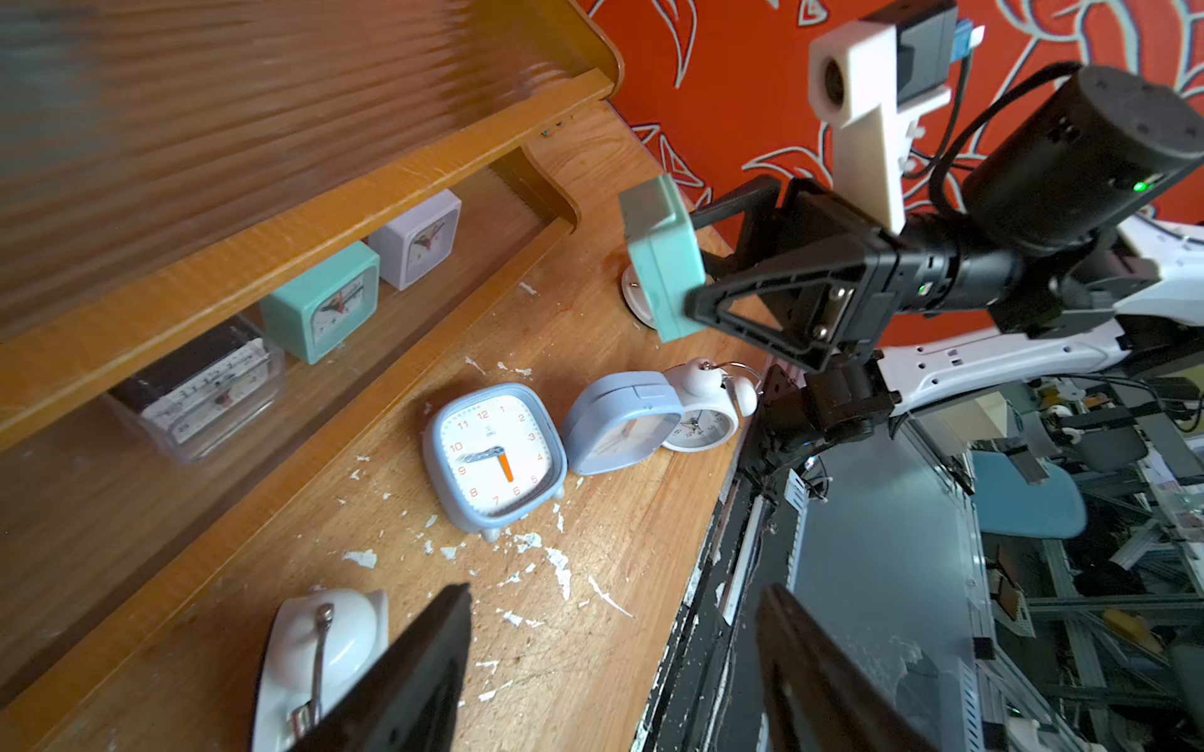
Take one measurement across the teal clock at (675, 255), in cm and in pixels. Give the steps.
Physical span ~ 3.2 cm
Edge pixels: (633, 267), (699, 249)
Span in the image = sqrt((699 - 633)**2 + (267 - 249)**2) = 68 px
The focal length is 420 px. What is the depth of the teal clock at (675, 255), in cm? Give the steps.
Depth = focal length * physical span / span in the image = 420 * 3.2 / 68 = 19.8 cm
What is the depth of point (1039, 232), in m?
0.206
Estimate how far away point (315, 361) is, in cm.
27.2
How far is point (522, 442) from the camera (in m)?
0.326
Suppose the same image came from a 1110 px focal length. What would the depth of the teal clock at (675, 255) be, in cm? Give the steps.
Depth = focal length * physical span / span in the image = 1110 * 3.2 / 68 = 52.2 cm
